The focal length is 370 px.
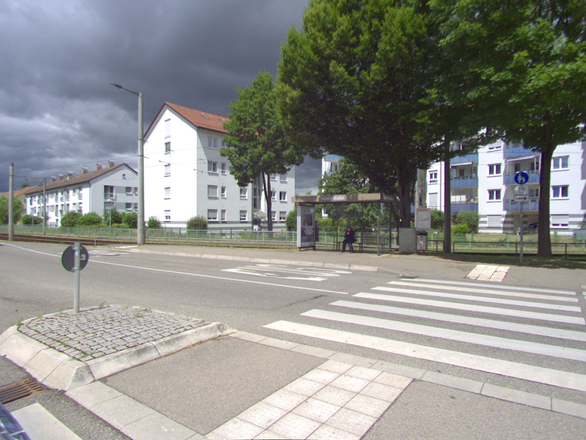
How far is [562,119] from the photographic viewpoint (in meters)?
12.4

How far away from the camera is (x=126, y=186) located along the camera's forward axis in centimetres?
6298

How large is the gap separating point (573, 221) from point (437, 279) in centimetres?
3373

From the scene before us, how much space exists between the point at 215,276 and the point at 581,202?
37873 millimetres

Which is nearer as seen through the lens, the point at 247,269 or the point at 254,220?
the point at 247,269

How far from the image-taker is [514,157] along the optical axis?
38.1m

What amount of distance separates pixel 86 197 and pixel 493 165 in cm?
5951

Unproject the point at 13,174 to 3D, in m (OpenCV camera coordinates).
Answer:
(-24.97, -3.96, 31.49)

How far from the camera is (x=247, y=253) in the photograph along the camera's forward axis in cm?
1601

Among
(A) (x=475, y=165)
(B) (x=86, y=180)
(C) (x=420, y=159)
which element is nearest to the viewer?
(C) (x=420, y=159)

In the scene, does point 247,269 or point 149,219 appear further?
point 149,219

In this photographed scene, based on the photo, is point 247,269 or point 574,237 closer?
point 247,269

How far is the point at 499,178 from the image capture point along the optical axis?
4019 centimetres

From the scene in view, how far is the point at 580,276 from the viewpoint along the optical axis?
995cm

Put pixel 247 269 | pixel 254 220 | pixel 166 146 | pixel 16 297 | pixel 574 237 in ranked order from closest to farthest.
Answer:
pixel 16 297
pixel 247 269
pixel 574 237
pixel 166 146
pixel 254 220

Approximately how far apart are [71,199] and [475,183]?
65020 millimetres

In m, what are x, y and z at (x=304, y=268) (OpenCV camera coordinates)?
(0.39, 1.61, 12.59)

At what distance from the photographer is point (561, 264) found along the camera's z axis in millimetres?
11983

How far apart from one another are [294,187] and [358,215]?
2371cm

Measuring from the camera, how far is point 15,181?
31491mm

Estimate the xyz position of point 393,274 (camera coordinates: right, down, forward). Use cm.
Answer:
(301, 158, 1108)

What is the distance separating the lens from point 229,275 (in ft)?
34.9

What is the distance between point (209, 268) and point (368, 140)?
26.1ft
